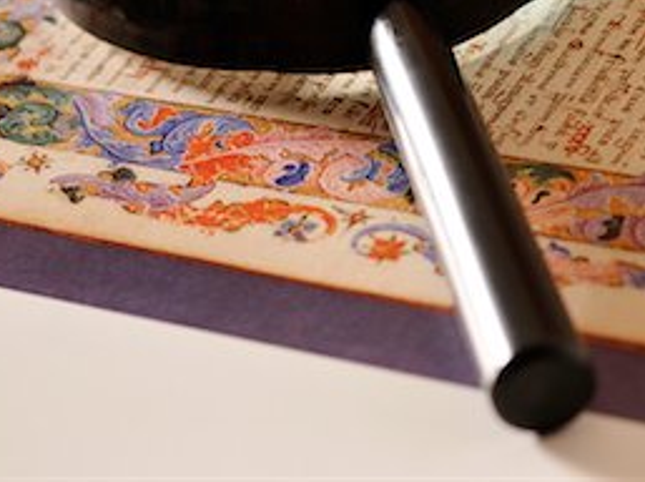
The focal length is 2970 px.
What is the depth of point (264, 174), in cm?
43.2
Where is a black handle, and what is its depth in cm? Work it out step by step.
Position in the image: (478, 229)
Opposite edges: (387, 8), (558, 425)
Span in pixels = sqrt((558 - 387)^2 + (425 - 8)^2) = 451 px
True span: about 5.8 cm
Depth = focal length * true span / span in pixels = 2970 * 5.8 / 451 = 38.2 cm
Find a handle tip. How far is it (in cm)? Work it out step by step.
Position in the image: (543, 387)
Opposite edges: (498, 407), (591, 367)
Span in pixels = sqrt((591 - 498)^2 + (407 - 367)^2) = 101 px
True span: about 1.3 cm
Depth = focal length * true span / span in pixels = 2970 * 1.3 / 101 = 38.2 cm
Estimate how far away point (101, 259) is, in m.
0.423
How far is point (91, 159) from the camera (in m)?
0.440
